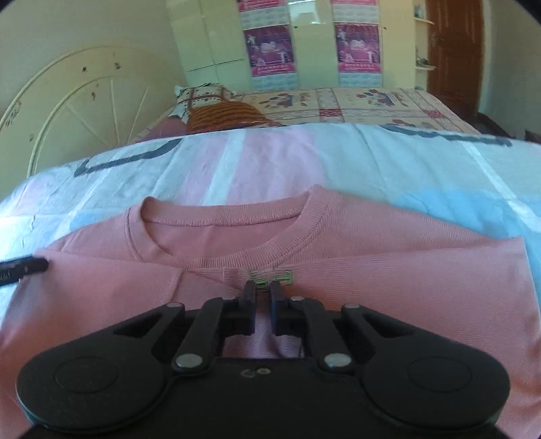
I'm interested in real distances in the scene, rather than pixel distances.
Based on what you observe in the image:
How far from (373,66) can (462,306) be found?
7.467ft

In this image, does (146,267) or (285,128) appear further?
(285,128)

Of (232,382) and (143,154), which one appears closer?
(232,382)

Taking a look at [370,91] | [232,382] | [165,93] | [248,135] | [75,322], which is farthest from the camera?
[165,93]

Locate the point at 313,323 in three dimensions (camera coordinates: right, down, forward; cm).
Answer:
(1.6, 3.0, 7.9)

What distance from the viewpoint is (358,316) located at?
0.080 metres

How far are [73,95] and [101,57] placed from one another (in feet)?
1.047

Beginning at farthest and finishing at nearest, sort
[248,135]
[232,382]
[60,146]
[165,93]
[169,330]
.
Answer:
[165,93]
[60,146]
[248,135]
[169,330]
[232,382]

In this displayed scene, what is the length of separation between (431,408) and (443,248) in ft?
0.508

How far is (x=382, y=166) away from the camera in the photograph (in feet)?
0.785

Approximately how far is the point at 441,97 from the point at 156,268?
126.13 inches

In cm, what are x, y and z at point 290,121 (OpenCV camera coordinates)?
(11.5, -51.9, 110.4)

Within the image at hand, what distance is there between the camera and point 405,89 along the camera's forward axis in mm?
1324

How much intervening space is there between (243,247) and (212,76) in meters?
2.230

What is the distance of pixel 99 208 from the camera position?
0.277 meters

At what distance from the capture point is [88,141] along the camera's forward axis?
94.5cm

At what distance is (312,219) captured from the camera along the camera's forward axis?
0.195 metres

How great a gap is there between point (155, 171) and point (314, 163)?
20.8 cm

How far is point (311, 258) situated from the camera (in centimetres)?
17.1

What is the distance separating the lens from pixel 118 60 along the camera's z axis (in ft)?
3.390

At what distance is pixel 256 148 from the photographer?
305 millimetres

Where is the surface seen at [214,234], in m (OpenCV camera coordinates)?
(-0.043, 0.002, 0.208)

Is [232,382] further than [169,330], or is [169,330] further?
[169,330]
